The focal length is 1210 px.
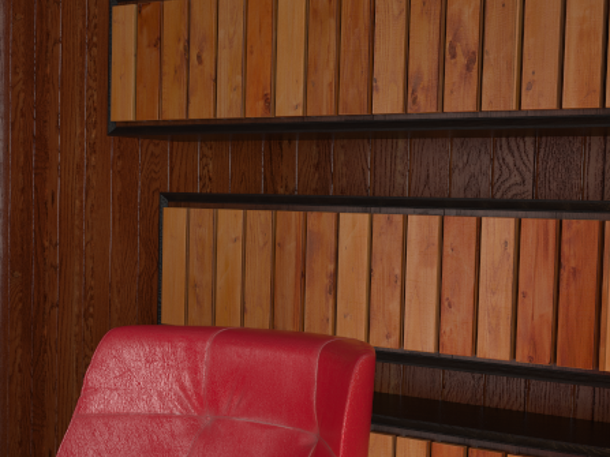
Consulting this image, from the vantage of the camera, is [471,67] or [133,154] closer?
[471,67]

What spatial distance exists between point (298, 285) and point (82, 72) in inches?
50.5

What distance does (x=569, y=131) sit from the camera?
2.70 metres

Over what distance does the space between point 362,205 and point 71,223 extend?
1329 millimetres

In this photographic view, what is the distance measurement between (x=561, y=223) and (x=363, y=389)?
2.98ft

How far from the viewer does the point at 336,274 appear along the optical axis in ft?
9.53

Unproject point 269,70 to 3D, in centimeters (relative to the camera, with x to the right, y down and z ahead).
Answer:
(-9, -39, 300)

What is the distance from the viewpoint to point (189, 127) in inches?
126

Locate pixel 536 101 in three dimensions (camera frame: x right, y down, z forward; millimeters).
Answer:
(490, -267, 2586)

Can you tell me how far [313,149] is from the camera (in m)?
3.31

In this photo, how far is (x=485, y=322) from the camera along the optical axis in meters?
2.66

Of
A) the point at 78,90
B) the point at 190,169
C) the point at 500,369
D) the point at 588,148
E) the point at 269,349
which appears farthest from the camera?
the point at 78,90

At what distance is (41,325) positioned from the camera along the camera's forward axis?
3.96 m

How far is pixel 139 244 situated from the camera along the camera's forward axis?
3.70 meters

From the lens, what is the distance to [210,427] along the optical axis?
2.14m

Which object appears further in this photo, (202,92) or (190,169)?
(190,169)

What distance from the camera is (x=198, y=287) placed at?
3140 millimetres

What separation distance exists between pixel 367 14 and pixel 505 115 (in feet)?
1.38

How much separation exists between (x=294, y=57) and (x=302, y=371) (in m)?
1.14

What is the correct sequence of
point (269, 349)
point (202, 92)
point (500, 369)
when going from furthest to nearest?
point (202, 92), point (500, 369), point (269, 349)

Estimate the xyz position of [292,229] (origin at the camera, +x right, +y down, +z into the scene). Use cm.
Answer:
(-3, 0, 296)

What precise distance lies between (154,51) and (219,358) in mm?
1323
